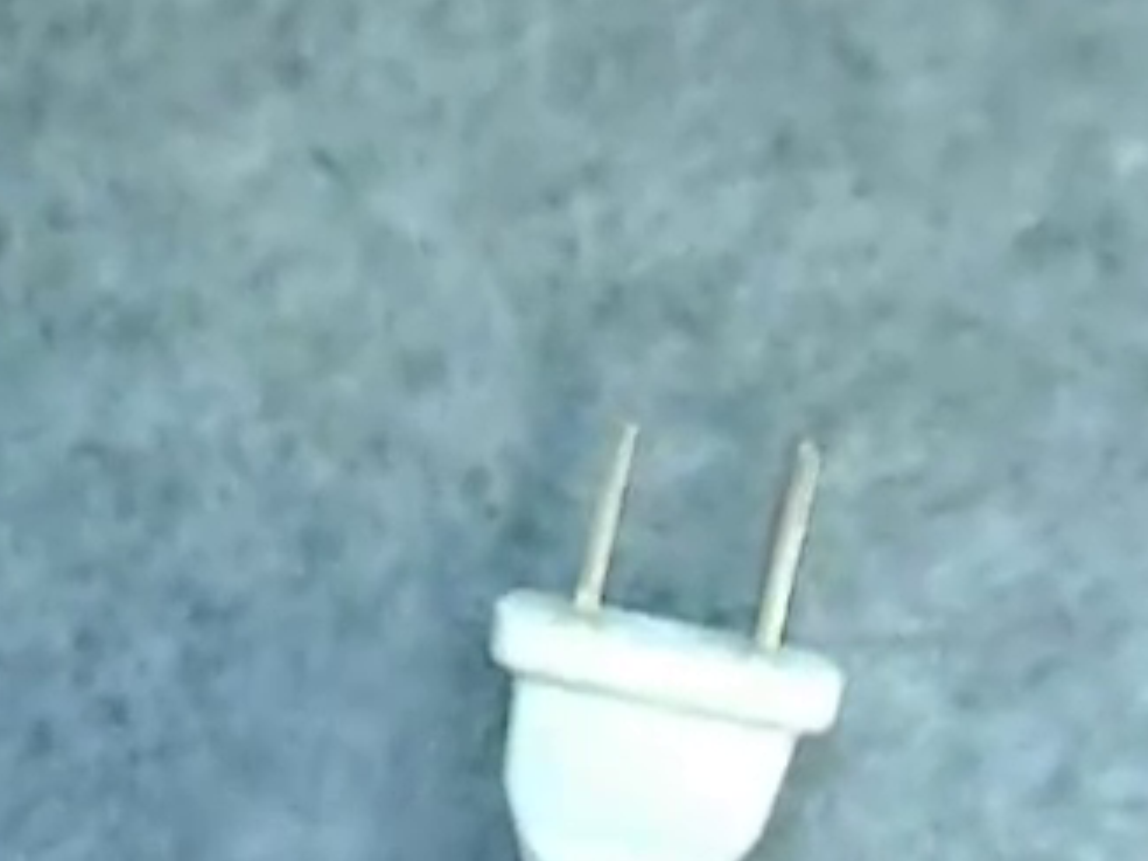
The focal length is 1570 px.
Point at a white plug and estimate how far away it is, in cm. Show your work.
Pixel: (656, 729)
Endpoints: (505, 780), (782, 780)
Span in the image = 782 − 505 = 277 px
True span ≈ 1.9 cm
Depth = focal length × true span ÷ span in the image = 1570 × 1.9 ÷ 277 = 10.8 cm
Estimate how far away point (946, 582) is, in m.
0.113
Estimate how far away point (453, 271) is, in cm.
11.5
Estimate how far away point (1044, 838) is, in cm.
11.5
